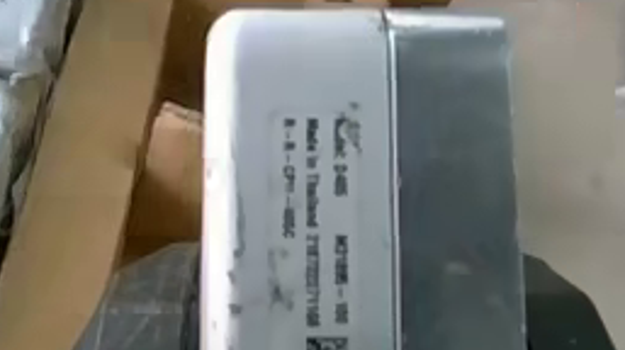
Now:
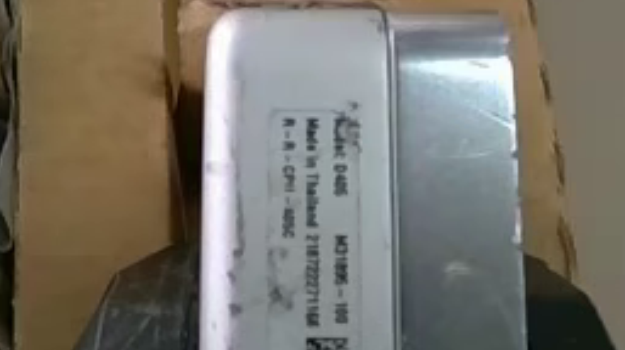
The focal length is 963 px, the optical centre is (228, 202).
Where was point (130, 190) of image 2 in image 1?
[97, 213]
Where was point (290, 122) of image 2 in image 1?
moved
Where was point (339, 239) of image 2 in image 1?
moved
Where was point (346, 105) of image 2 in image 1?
moved
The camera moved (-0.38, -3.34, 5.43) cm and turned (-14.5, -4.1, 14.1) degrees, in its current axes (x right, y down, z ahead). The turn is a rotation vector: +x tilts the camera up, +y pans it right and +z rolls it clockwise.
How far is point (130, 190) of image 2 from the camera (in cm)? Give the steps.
Match in image 1: (97, 213)
Lens distortion: small
With the camera's turn undone = (97, 213) rotated by (14.5, 4.1, -14.1) degrees = (140, -8)
Shift in y = -8 - 190 = -198 px
Pixels from centre = -8 - 202 = -210 px
Depth = (focal length × move down - pixels from centre × move ahead) / shift = (963 × (-3.34) - (-210) × 5.43) / (-198) = (-3216.42 - (-1140.3)) / (-198) = -2076.12 / (-198) = 10.5 cm
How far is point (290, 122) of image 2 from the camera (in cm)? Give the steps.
Match in image 1: it moved, so can't triangulate
Depth ≈ 7.3 cm
